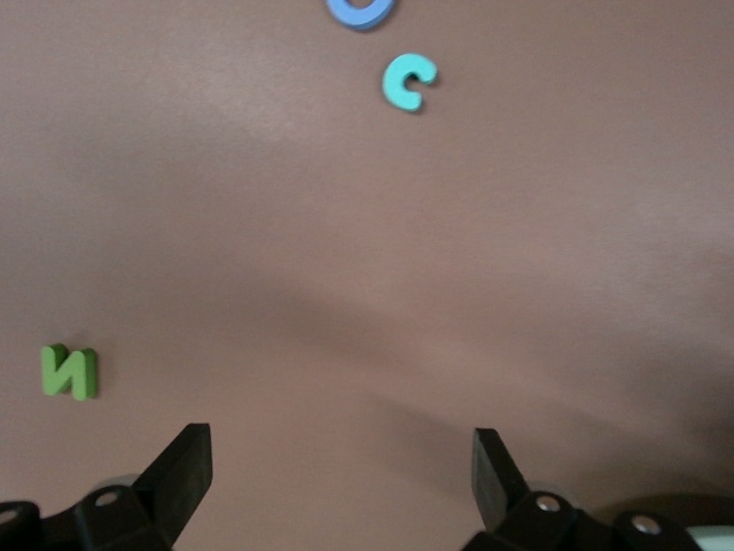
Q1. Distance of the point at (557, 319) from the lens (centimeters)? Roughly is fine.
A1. ~23 cm

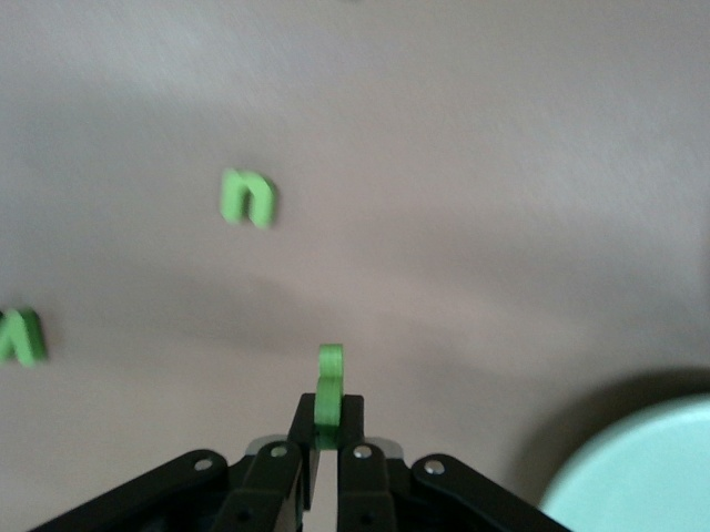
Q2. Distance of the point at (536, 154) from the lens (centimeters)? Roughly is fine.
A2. ~20 cm

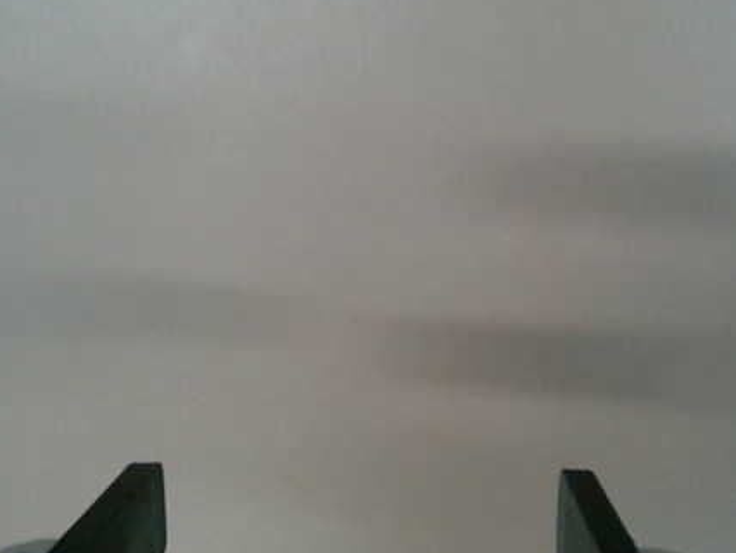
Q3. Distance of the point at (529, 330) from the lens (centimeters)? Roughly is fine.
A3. ~32 cm

